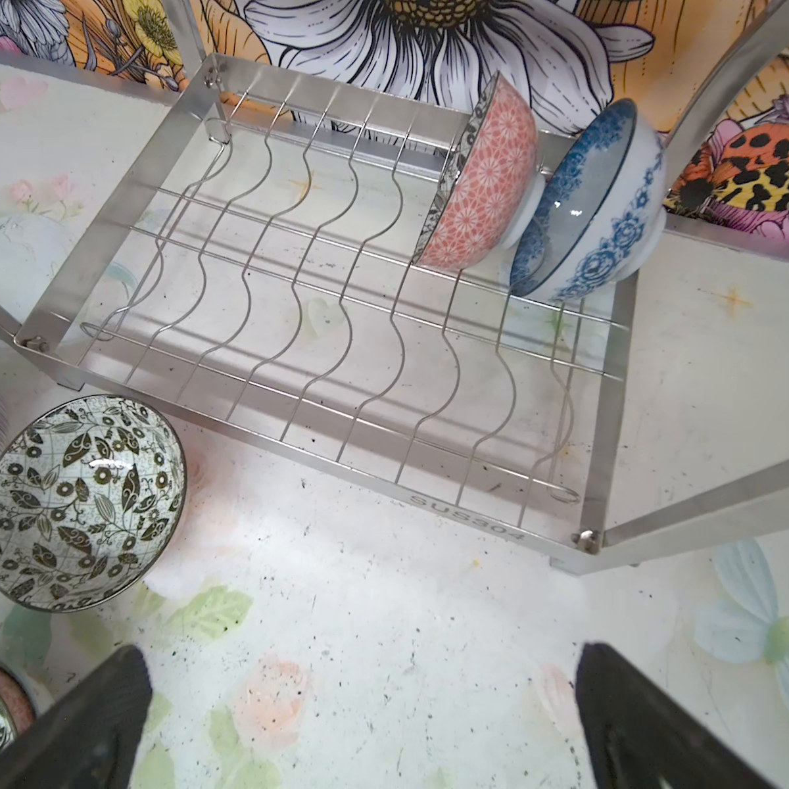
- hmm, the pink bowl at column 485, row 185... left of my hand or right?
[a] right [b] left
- a
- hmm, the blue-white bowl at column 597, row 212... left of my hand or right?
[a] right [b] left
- a
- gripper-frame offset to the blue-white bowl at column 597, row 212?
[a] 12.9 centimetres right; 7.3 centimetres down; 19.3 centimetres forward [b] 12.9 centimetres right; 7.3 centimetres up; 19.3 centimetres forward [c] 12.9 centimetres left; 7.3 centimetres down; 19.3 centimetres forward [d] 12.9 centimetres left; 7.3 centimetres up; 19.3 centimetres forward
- b
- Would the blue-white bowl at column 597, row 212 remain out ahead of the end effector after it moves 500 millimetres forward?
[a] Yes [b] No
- b
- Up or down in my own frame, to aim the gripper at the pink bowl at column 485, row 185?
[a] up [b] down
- a
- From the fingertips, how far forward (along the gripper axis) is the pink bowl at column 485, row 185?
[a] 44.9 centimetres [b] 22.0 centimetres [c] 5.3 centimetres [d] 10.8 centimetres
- b
